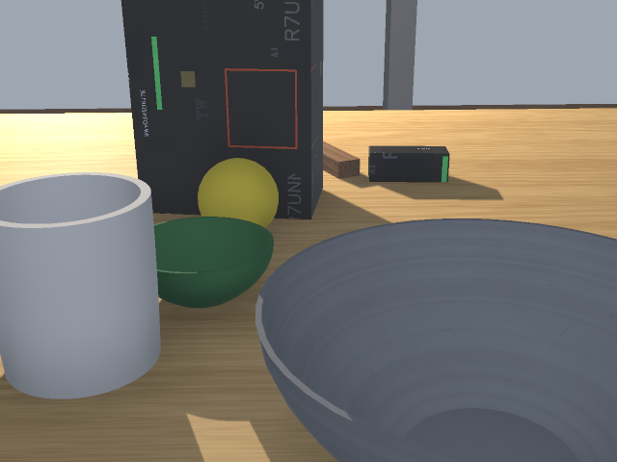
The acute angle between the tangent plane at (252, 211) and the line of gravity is 1°.
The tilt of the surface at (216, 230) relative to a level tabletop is 74°.
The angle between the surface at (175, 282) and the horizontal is 79°.
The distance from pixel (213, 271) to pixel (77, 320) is 89 mm.
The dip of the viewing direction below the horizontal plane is 21°.
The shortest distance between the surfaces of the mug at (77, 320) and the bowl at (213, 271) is 5 mm.
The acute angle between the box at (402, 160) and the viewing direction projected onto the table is 88°.
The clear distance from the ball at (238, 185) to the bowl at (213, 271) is 22 mm.
